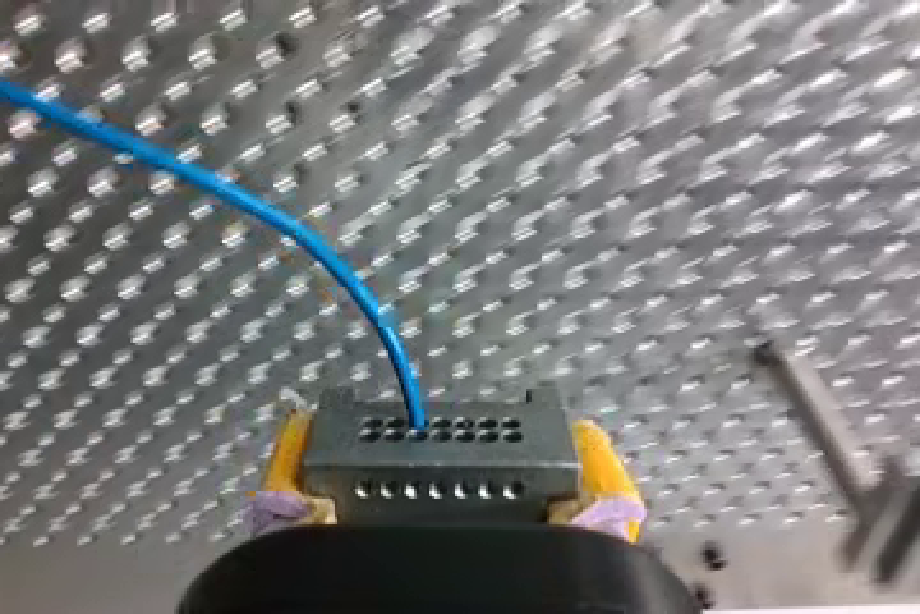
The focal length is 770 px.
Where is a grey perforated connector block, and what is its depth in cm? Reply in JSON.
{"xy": [471, 469], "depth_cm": 11.4}
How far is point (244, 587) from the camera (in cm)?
8.2
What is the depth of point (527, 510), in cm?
11.9
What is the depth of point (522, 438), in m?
0.119
